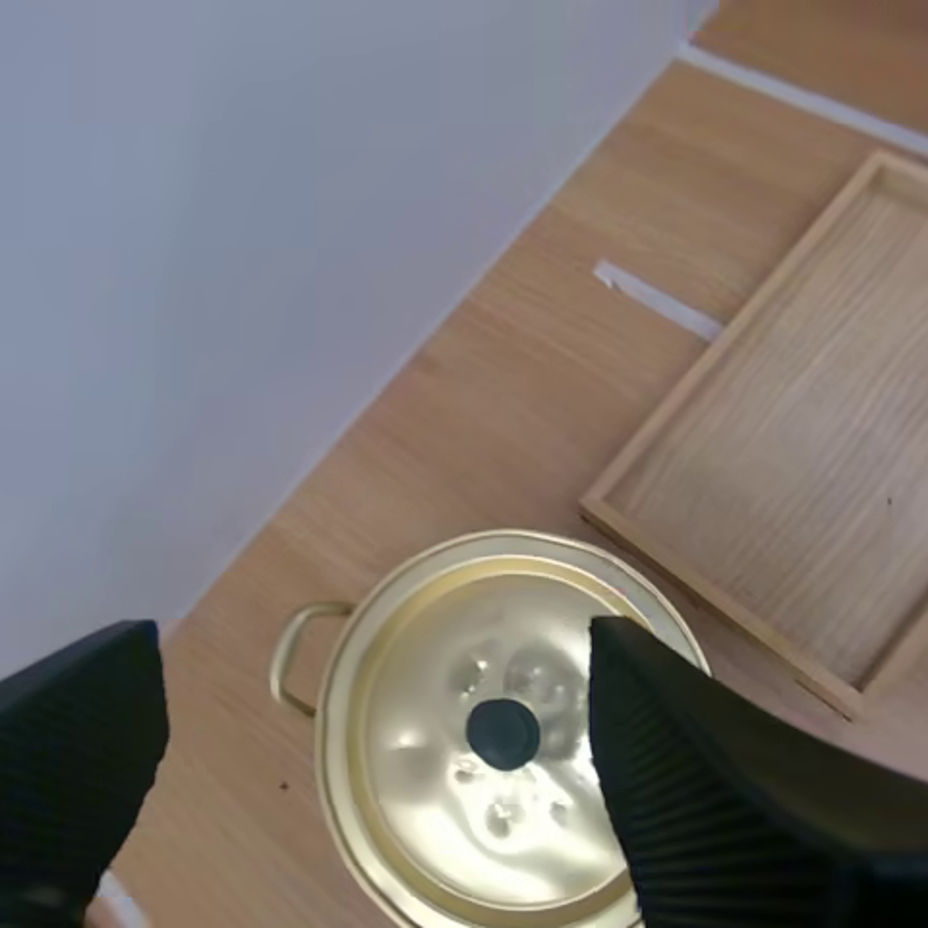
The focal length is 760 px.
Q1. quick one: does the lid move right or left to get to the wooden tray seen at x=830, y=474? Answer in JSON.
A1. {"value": "right"}

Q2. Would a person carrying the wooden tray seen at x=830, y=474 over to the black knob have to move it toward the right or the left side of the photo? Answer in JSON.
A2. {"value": "left"}

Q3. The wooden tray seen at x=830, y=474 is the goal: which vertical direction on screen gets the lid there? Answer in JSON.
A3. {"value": "up"}

